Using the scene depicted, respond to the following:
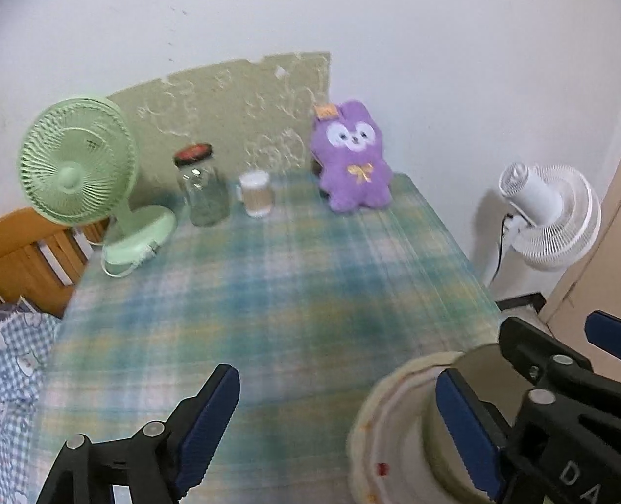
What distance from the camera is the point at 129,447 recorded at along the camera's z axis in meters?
0.06

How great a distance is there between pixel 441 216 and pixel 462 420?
77.9 centimetres

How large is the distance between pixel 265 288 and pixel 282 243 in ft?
0.32

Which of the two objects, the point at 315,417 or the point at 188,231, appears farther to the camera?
the point at 188,231

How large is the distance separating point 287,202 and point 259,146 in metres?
0.14

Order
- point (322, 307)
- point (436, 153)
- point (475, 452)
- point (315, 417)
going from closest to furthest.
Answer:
point (475, 452) < point (315, 417) < point (322, 307) < point (436, 153)

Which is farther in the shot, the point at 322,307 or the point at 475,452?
the point at 322,307

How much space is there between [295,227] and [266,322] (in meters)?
0.20

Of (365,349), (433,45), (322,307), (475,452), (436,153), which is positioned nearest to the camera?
(475,452)

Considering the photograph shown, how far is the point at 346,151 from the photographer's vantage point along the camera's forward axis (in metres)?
0.51

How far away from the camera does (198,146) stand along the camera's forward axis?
1.622 feet

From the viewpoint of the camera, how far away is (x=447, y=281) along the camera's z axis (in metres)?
0.41

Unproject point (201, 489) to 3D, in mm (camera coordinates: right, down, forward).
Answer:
(-117, 230, 216)

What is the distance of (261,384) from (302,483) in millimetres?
119

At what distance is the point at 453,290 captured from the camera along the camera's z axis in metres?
0.39

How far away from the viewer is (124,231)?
51.3 cm

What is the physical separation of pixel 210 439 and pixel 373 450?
177mm

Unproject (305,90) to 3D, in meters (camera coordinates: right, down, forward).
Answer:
(-0.015, -0.320, 0.534)

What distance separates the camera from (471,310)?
361 mm

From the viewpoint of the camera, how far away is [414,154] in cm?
64.9

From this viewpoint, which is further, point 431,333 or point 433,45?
point 433,45

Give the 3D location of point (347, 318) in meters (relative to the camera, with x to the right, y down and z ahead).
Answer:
(0.047, 0.083, 0.368)

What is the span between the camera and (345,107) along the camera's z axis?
1.772ft
